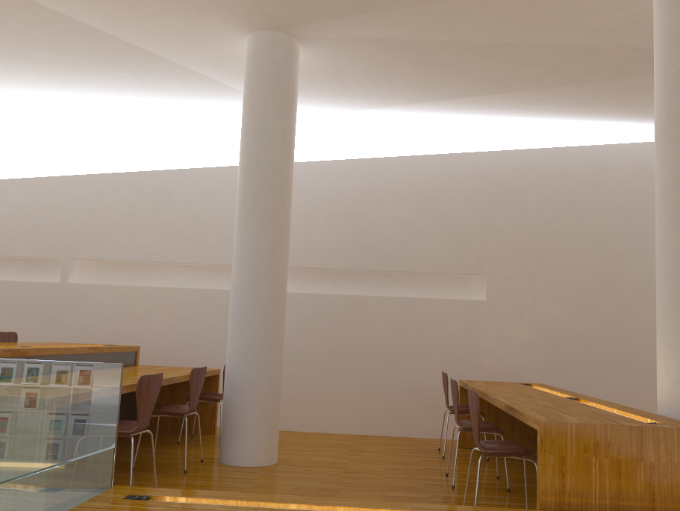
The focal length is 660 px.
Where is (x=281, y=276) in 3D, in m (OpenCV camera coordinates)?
(-0.44, 0.15, 4.98)

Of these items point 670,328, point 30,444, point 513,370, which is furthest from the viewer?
point 513,370

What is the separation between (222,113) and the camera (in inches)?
276

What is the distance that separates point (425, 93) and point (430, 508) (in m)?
4.22

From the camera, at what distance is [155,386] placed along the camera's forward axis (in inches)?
148

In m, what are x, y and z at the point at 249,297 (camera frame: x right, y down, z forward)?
(-0.66, 0.31, 4.87)

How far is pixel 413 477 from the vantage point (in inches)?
180

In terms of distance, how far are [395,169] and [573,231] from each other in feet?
6.25

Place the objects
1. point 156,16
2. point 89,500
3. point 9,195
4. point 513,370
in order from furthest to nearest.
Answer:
point 9,195 > point 513,370 > point 156,16 > point 89,500

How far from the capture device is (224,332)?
676 centimetres

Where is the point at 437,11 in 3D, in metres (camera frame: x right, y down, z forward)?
(0.67, -1.69, 4.61)

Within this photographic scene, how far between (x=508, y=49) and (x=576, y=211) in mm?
2213

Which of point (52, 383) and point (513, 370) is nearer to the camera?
point (52, 383)

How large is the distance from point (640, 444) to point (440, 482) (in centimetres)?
183

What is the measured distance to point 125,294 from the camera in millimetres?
6879

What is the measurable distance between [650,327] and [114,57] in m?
5.67

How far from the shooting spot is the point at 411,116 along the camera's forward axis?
679cm

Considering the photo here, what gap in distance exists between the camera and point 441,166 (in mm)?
6833

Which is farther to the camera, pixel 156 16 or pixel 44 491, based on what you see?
pixel 156 16

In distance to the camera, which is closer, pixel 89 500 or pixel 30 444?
pixel 89 500

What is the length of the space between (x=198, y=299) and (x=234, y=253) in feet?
6.46

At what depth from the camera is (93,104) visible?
6.99m

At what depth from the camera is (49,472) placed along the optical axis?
2.51 meters
